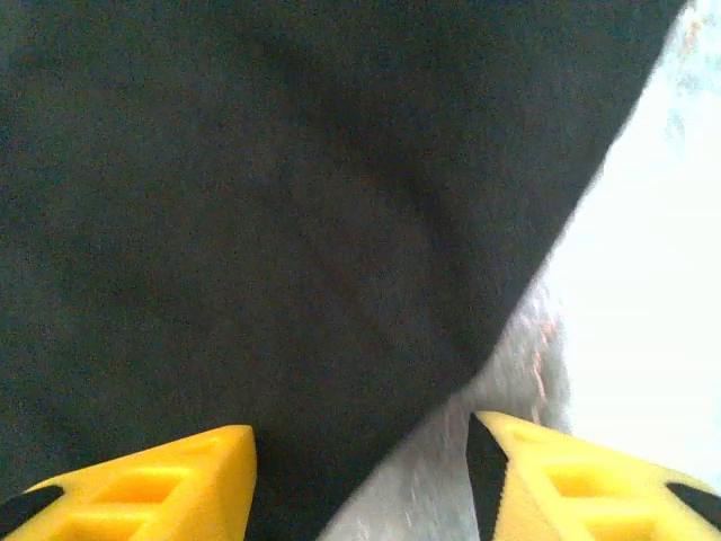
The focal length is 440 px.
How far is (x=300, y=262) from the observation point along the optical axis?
10.3 cm

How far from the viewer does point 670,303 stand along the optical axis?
0.293 ft

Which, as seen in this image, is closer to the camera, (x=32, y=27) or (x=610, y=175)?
(x=610, y=175)

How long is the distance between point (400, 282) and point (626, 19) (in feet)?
0.225

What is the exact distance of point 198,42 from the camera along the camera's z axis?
0.336 feet

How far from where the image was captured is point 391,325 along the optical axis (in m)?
0.100

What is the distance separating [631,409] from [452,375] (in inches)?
1.49

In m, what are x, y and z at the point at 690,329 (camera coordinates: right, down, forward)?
(0.068, 0.012, 0.089)

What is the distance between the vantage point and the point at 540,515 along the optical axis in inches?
2.24

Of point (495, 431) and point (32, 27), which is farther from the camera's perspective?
point (32, 27)

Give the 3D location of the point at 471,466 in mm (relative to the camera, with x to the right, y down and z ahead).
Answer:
(24, 40, 91)

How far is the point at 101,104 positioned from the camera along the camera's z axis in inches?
4.30

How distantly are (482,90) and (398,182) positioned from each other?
1.01 inches

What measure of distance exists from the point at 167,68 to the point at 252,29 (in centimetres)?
2.3

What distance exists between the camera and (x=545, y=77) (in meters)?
0.090

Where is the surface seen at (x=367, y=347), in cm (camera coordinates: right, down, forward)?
(0.3, 1.7, 10.2)

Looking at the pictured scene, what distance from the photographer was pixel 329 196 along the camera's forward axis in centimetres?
10.0

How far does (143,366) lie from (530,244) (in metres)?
0.100

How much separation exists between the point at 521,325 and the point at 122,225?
3.92 inches

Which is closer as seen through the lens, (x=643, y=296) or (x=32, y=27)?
(x=643, y=296)

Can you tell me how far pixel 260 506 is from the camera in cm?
11.1
